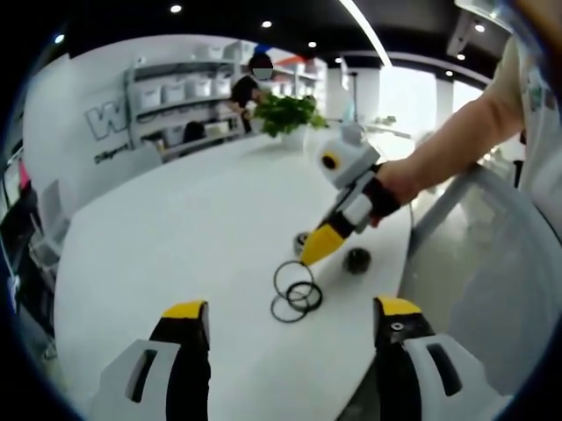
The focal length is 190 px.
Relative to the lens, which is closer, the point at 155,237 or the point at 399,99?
the point at 155,237

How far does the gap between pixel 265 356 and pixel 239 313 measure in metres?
0.065

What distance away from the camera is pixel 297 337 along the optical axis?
0.173m

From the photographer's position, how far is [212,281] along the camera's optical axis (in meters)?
0.241

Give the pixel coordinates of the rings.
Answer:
(295,294)

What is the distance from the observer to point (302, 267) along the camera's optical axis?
0.264m

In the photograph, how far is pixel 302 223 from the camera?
35.8cm

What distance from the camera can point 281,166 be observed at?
672 mm

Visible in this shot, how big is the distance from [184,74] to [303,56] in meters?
2.971

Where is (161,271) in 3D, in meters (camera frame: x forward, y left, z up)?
(0.251, 0.212, -0.094)

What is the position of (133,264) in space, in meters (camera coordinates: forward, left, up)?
(0.257, 0.295, -0.093)

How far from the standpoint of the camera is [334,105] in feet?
14.491

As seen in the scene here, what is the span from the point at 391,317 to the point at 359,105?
18.362 feet

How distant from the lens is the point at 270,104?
2.647ft

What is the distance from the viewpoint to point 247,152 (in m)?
0.920

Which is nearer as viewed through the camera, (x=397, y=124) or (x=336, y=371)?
(x=336, y=371)

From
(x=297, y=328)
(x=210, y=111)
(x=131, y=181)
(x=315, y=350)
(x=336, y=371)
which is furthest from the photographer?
(x=210, y=111)

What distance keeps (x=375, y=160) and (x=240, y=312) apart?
0.853 ft
